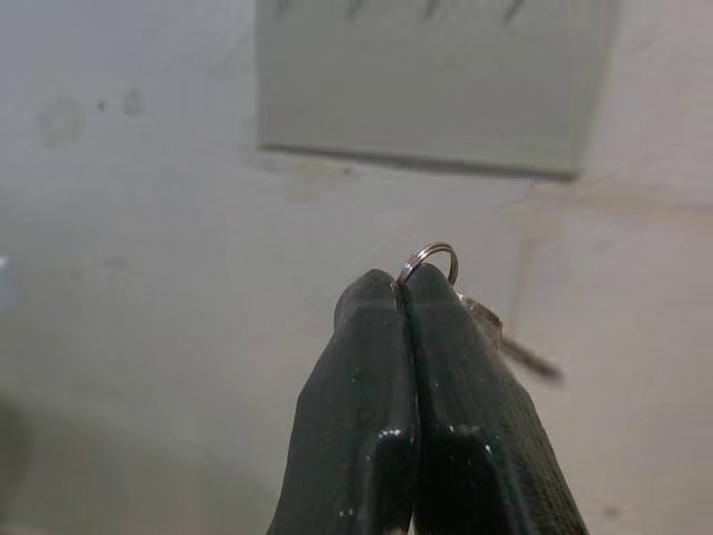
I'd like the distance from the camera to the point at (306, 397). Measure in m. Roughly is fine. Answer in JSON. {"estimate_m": 0.07}
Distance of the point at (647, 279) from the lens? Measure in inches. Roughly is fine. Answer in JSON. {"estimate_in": 16}
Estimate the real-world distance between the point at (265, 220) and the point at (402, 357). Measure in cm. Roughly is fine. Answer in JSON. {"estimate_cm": 47}
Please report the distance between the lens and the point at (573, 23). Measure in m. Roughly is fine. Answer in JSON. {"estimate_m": 0.36}
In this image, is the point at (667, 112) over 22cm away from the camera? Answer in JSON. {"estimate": true}
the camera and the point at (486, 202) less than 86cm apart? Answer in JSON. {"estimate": true}
